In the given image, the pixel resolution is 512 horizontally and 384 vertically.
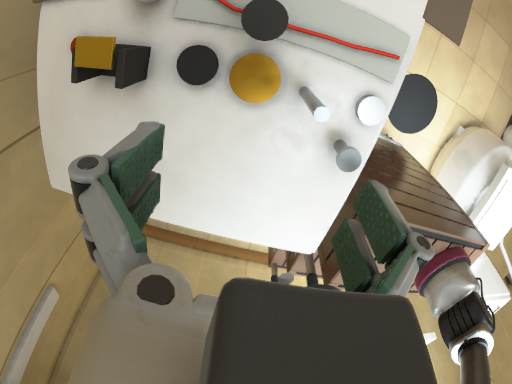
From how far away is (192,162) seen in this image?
384 mm

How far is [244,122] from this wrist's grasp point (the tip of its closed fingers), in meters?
0.231

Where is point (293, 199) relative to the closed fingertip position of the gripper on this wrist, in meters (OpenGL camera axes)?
(0.062, -0.014, -0.281)

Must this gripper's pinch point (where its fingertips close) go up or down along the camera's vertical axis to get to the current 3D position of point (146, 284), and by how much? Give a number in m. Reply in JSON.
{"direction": "down", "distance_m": 0.021}

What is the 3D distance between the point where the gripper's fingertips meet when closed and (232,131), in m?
0.237

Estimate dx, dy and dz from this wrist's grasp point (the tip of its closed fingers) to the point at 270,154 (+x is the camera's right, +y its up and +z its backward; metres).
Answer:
(0.020, 0.056, -0.236)

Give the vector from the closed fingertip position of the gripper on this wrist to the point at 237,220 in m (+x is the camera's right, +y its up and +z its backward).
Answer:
(-0.036, -0.054, -0.312)

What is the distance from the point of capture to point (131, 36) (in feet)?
0.884

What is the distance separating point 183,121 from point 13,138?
0.629 m

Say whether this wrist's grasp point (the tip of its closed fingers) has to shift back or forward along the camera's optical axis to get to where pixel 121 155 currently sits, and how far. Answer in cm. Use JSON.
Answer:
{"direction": "back", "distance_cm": 5.2}

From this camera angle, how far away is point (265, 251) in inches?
68.73

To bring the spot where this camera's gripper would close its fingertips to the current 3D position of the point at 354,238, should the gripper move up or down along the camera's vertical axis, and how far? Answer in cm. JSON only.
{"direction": "down", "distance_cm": 2.8}

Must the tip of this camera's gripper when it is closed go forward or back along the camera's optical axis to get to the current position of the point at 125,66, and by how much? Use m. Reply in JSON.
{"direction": "forward", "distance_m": 0.101}

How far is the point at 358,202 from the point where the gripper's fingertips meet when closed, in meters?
0.057

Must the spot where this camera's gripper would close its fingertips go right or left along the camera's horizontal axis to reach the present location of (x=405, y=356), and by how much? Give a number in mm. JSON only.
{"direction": "right", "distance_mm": 18}

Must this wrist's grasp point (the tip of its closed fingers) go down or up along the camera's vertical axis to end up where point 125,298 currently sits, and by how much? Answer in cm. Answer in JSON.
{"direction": "down", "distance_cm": 2.3}

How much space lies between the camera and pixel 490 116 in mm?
1047

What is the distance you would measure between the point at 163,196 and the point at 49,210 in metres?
0.713

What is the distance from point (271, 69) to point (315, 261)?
0.738 m

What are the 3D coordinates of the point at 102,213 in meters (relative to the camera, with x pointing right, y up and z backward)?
(-0.045, -0.006, -0.062)
